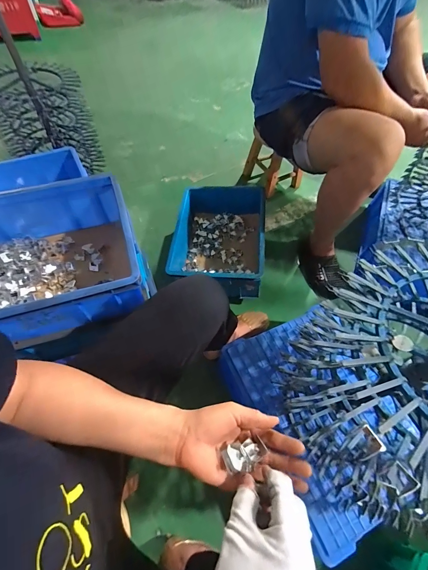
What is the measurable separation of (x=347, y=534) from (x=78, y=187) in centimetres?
89.1

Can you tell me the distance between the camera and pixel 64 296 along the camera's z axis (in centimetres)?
46.6

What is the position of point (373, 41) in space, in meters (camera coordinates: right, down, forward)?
(0.390, -0.595, 0.674)

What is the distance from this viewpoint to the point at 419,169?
0.798 metres

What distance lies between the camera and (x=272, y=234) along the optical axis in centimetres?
108.9

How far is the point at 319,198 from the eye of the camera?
83.6 centimetres

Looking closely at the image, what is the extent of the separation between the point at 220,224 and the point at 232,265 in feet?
0.623

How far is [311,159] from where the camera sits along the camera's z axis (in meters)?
0.768

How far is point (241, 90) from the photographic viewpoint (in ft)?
5.282

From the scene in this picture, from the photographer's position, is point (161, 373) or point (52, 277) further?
point (52, 277)

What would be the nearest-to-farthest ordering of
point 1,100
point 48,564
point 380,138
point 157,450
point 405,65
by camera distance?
point 48,564 < point 157,450 < point 380,138 < point 405,65 < point 1,100

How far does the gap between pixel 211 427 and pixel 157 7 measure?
2.563 metres

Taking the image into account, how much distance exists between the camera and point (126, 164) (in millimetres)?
1363

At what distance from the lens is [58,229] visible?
696 mm

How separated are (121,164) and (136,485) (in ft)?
4.256

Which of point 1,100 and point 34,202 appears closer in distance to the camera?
point 34,202

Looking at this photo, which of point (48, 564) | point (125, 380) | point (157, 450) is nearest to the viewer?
point (48, 564)

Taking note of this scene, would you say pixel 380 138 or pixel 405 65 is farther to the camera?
pixel 405 65

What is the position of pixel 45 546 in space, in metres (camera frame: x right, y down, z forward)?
(-0.117, 0.181, 0.191)

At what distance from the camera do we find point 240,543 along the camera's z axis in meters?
0.254

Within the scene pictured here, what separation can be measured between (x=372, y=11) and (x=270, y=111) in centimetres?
29.3

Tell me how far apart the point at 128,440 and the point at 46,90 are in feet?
3.970

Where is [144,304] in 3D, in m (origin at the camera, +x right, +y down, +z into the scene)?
(-0.114, 0.032, 0.456)
